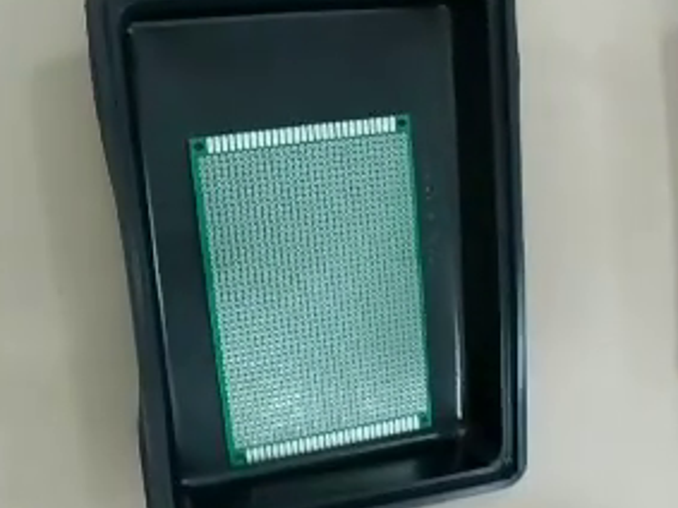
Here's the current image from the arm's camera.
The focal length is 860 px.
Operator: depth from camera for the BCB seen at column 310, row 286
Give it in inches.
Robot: Approximately 12.0in
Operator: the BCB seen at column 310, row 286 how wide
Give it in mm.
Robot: Approximately 78mm
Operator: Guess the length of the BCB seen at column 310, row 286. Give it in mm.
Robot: Approximately 120mm
